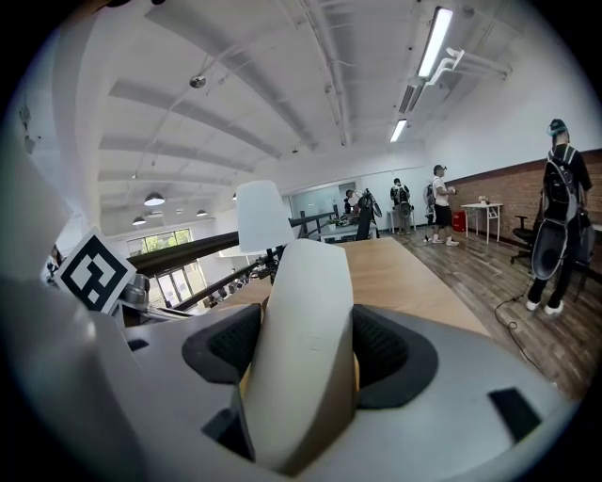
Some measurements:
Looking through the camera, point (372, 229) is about 69.5 in away.
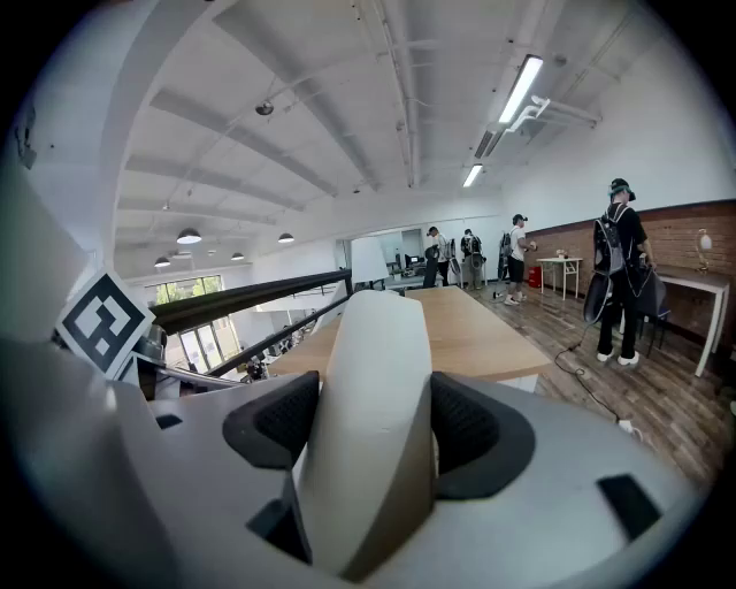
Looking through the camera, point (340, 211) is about 227.5 in away.
